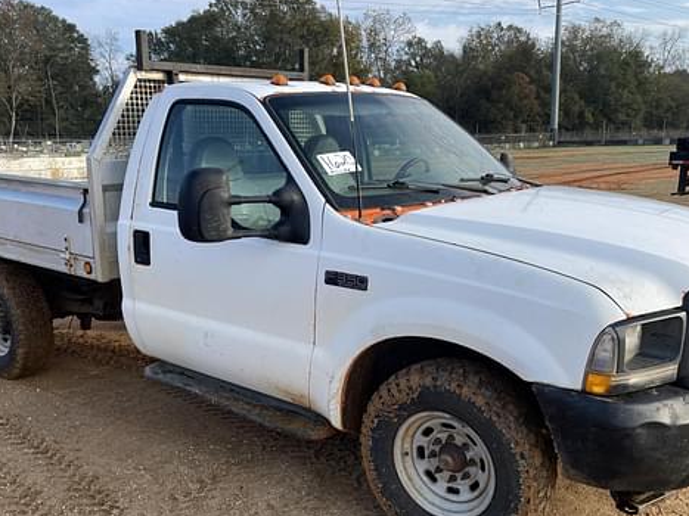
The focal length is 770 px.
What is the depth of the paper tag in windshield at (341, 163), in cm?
363.9
